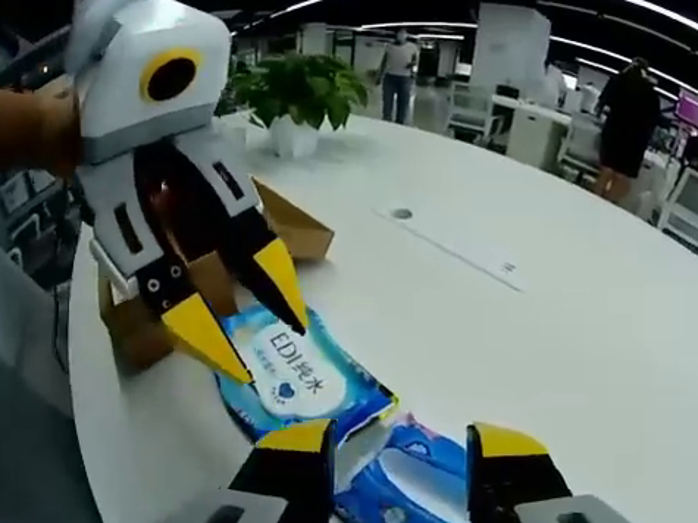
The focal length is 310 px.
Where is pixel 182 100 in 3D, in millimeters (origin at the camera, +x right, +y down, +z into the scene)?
(-80, -74, 116)

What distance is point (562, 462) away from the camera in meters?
0.19

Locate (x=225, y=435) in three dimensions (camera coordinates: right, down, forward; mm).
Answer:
(-120, 155, 239)

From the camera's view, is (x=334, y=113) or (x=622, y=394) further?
(x=334, y=113)

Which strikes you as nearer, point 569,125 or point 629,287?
point 629,287

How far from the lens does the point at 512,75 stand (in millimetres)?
4054

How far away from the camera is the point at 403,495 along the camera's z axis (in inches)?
5.96

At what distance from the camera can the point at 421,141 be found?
0.97m

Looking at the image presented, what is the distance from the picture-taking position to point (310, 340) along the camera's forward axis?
0.28m

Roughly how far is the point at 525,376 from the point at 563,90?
5.75 meters

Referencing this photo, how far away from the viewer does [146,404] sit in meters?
0.26

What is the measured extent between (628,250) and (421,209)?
463 millimetres

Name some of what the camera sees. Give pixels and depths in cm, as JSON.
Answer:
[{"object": "shoe box", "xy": [146, 316], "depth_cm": 27.6}]

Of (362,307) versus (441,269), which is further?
(441,269)

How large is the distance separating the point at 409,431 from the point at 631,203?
2.82 meters

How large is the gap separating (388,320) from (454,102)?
3313mm

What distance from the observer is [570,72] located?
404.3cm

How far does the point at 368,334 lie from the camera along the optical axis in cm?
33.3
